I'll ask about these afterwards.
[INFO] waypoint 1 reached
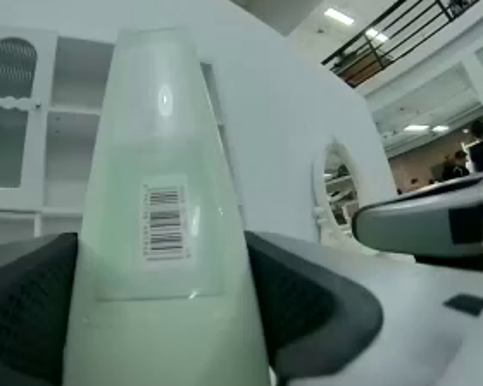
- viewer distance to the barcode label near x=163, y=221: 86 mm
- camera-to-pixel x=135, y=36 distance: 119 mm
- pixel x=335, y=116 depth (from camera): 2074 mm
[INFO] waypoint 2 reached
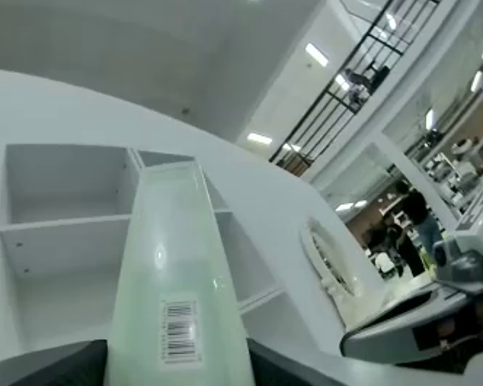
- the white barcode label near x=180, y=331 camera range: 87 mm
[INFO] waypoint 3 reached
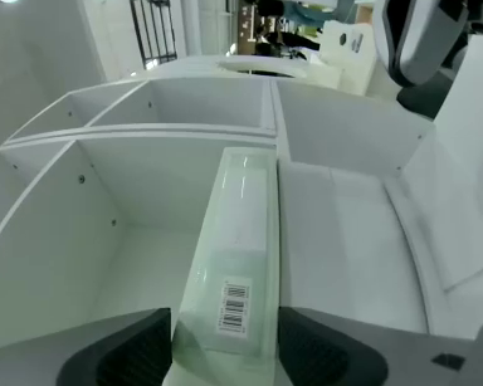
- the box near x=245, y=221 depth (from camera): 119 mm
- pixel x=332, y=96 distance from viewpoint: 450 mm
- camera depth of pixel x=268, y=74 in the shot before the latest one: 5102 mm
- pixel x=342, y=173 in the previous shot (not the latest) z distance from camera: 4237 mm
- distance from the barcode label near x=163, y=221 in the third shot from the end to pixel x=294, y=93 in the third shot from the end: 1914 mm
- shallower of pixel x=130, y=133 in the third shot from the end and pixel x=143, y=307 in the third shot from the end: pixel x=143, y=307 in the third shot from the end
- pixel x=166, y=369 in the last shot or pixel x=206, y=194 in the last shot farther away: pixel x=206, y=194 in the last shot
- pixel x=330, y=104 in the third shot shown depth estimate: 467 mm
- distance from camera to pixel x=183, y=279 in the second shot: 107 mm
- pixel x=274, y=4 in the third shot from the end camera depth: 5088 mm
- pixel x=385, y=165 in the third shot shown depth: 569 mm
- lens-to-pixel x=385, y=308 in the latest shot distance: 315 mm
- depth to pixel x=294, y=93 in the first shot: 1820 mm
